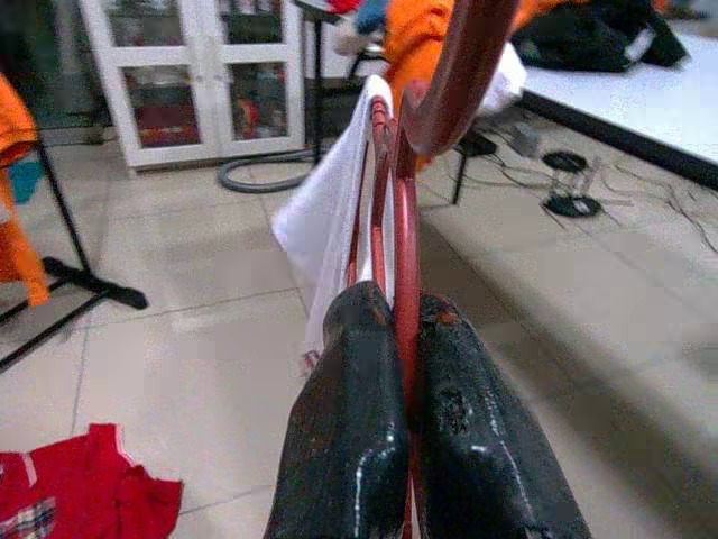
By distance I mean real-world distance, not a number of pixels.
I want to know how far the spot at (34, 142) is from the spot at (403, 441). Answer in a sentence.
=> The distance of the spot at (34, 142) from the spot at (403, 441) is about 978mm.
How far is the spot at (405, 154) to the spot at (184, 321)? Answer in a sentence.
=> The spot at (405, 154) and the spot at (184, 321) are 1178mm apart.
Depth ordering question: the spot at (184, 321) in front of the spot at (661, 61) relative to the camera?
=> nope
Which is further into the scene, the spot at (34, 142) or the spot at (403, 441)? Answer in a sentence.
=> Between the spot at (34, 142) and the spot at (403, 441), the greater distance from the camera belongs to the spot at (34, 142).
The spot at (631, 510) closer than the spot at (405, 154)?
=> nope
